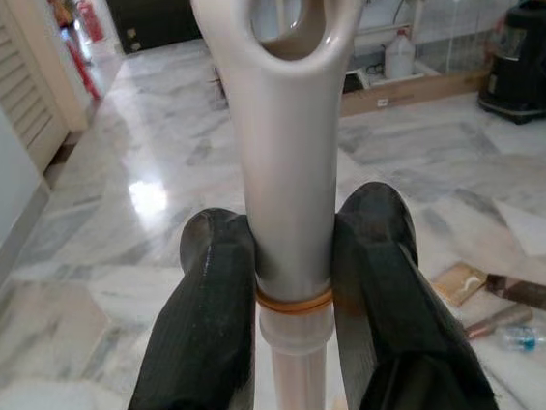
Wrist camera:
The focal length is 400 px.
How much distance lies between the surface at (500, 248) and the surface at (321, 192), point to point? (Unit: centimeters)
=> About 119.6 cm
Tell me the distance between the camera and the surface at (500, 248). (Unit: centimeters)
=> About 110.1 cm
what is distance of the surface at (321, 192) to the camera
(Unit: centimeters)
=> About 8.5 cm
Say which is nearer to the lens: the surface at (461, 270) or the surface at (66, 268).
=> The surface at (461, 270)
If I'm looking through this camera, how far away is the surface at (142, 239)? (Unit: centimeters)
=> About 135.9 cm
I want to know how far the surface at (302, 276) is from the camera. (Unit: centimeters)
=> About 9.4 cm
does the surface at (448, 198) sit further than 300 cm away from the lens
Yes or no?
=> No
